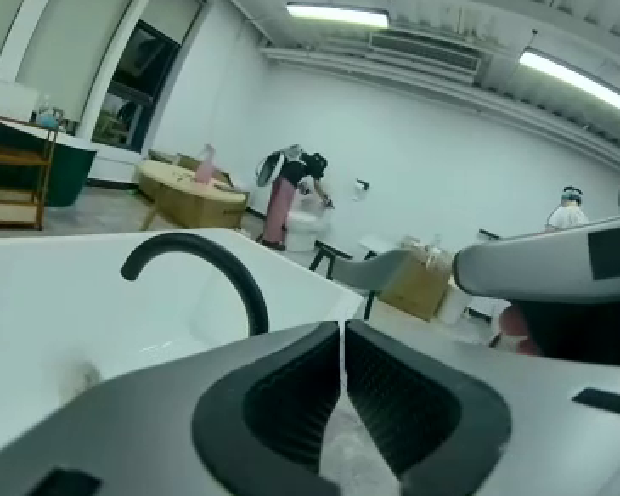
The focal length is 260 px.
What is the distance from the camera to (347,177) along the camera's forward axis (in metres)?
3.249

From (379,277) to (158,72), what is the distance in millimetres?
3201

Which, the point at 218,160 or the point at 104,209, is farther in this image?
the point at 218,160

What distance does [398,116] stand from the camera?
9.422 ft

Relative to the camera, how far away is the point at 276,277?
1.097 meters

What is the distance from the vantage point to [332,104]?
3178 millimetres

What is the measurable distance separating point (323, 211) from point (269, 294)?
210.7 cm

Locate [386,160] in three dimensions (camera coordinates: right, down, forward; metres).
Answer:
(0.966, -1.101, 3.025)

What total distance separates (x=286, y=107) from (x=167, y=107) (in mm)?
1670

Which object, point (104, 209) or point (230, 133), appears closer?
point (104, 209)

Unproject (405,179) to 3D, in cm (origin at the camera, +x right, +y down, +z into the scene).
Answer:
(118.5, -84.4, 297.6)

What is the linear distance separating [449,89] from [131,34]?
137.52 inches

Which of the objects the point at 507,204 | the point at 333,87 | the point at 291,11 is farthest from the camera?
the point at 333,87

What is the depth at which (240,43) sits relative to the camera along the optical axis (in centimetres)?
280.7

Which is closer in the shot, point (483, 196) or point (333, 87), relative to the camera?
point (483, 196)

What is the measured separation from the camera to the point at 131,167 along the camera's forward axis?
8.469 ft

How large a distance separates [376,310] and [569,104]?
124.03 inches

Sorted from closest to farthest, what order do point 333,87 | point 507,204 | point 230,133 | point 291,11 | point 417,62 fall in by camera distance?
point 291,11 → point 417,62 → point 507,204 → point 333,87 → point 230,133

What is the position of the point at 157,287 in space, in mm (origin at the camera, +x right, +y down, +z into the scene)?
(-558, 158, 896)

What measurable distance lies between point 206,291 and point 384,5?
9.276 feet

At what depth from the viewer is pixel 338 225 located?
3.377m

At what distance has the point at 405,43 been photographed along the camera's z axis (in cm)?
198.3

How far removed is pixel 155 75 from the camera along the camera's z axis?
92.05 inches
